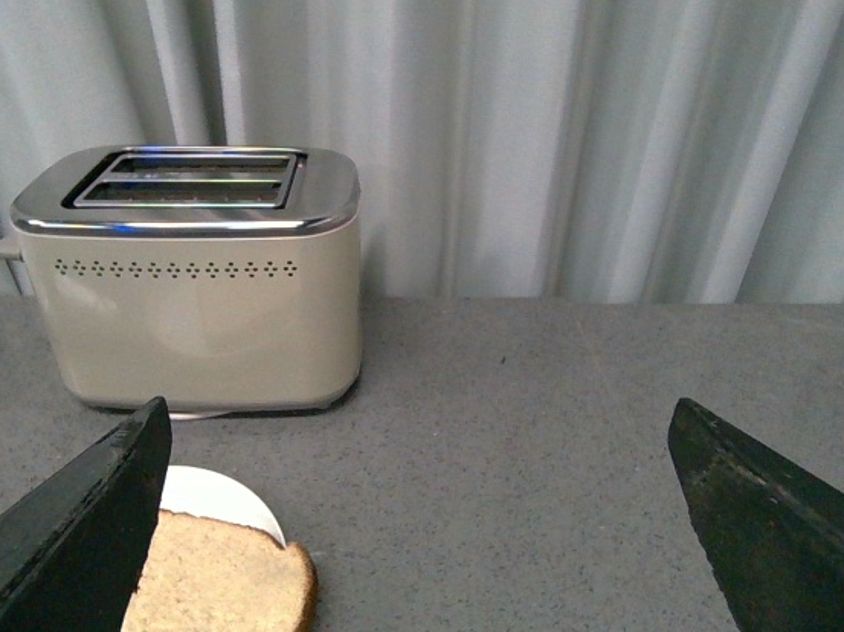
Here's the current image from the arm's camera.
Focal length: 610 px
How far away is the bread from the hand's fingertips in cm?
31.1
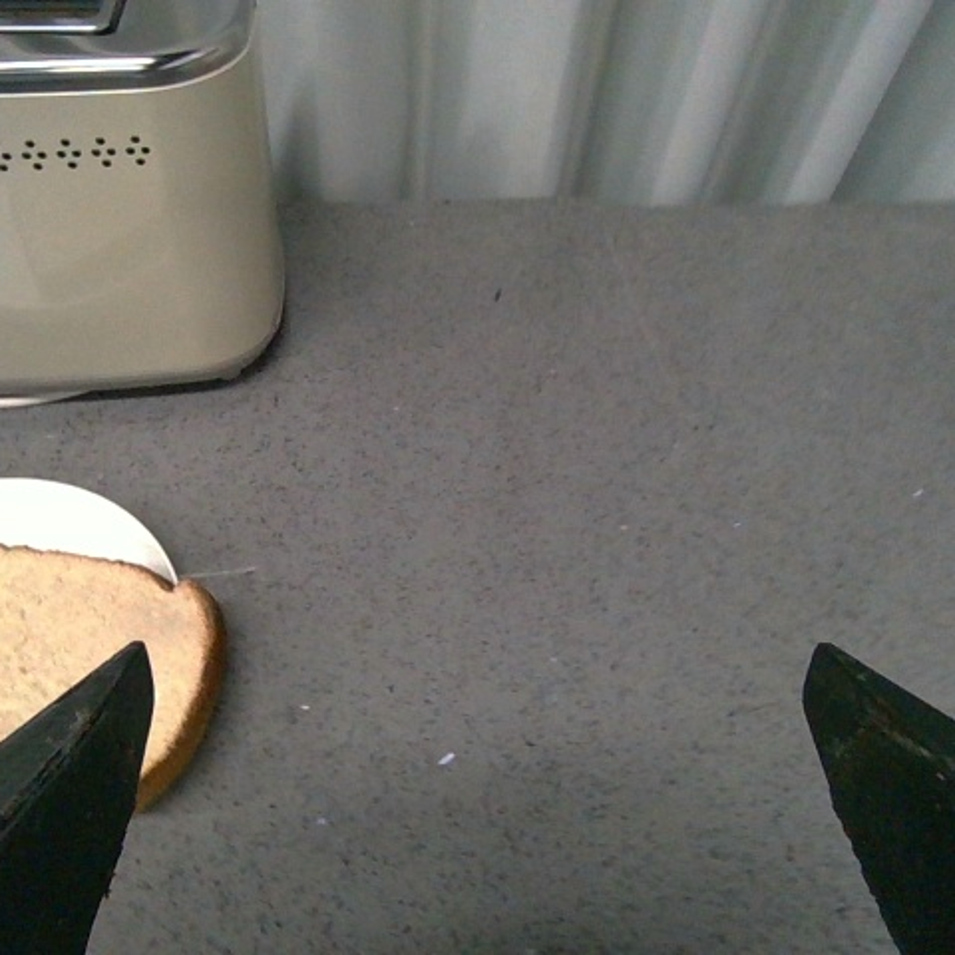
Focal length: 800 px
How far away is the bread from the hand's fingertips in cm?
27.8
